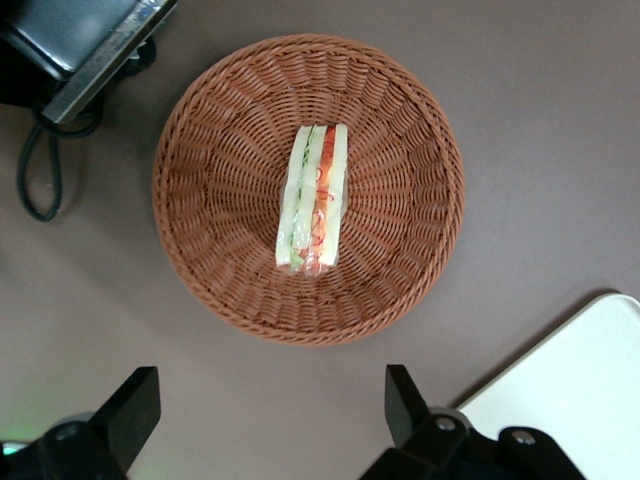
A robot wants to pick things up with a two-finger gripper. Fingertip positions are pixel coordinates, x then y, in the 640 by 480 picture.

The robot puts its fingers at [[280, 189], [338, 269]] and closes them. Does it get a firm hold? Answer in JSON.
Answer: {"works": false, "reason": "slips"}

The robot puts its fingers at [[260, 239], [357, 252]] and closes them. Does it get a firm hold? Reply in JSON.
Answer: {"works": true}

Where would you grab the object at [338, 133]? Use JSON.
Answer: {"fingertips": [[263, 217], [356, 216]]}

